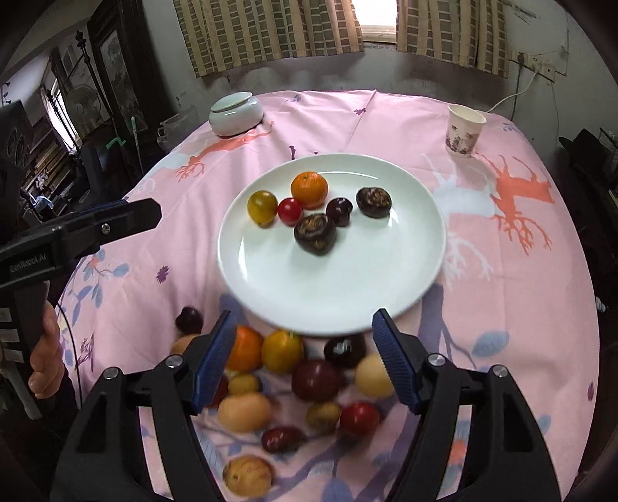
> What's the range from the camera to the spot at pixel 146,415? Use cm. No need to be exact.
roughly 17 centimeters
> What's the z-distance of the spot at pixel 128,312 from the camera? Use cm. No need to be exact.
roughly 26 centimeters
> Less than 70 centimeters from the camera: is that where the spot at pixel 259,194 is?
yes
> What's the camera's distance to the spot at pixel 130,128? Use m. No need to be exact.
roughly 1.22 meters
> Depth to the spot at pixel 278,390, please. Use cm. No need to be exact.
roughly 19 centimeters
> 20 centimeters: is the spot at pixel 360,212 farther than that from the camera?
yes
